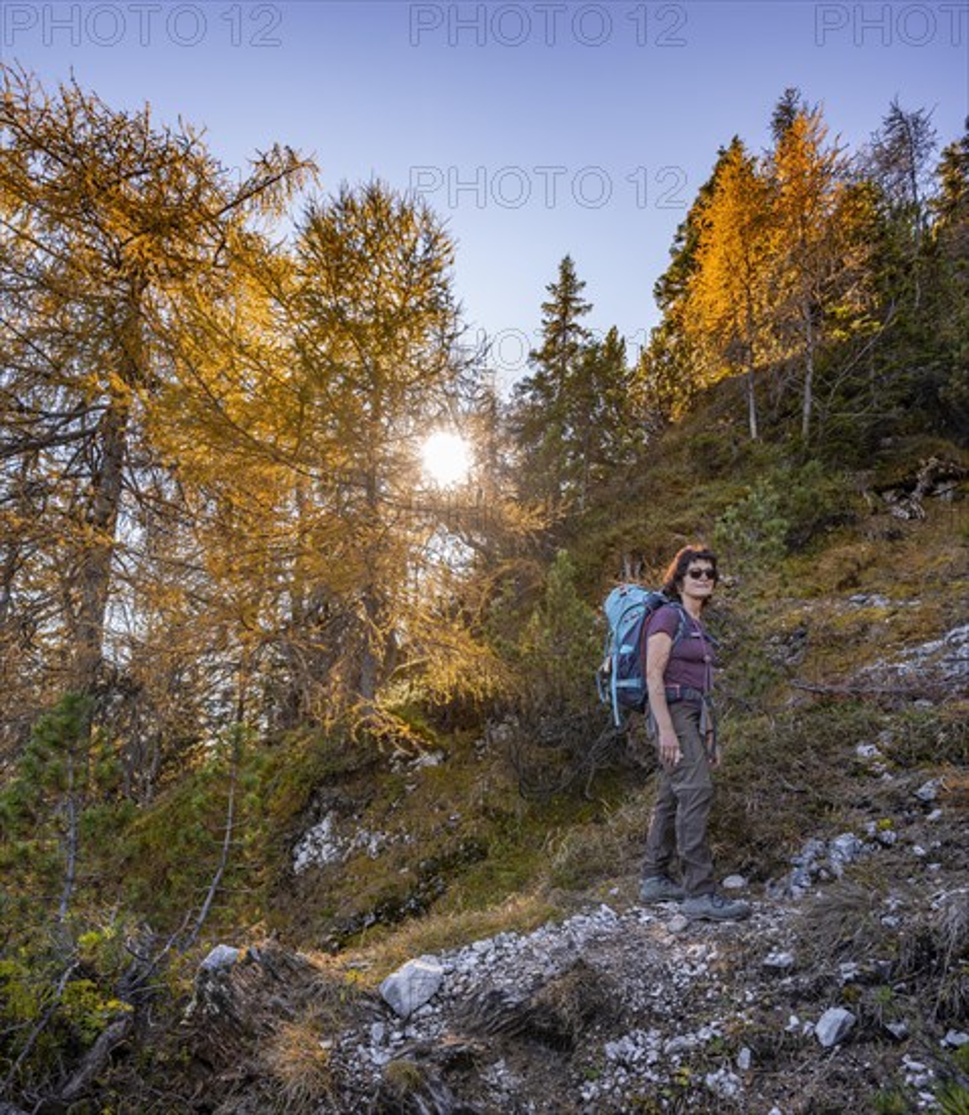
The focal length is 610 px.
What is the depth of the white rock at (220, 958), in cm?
293.9
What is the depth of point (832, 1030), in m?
2.398
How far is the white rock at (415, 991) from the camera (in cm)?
299.8
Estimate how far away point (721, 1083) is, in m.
2.336
